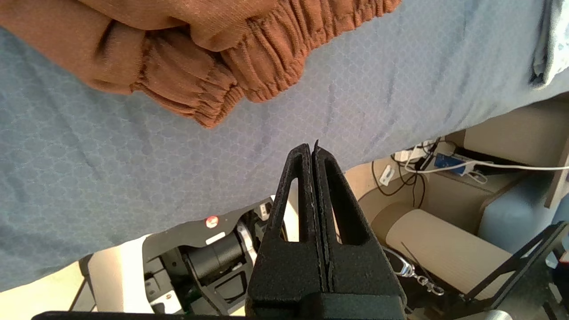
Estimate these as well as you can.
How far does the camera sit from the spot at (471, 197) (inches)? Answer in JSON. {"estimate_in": 48}
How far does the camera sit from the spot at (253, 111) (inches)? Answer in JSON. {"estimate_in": 7}
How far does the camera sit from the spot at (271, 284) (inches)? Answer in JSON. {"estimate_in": 3}
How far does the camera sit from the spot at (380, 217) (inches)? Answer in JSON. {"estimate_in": 50}
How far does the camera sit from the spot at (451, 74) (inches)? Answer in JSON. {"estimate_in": 12}
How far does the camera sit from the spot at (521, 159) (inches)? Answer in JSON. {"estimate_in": 43}
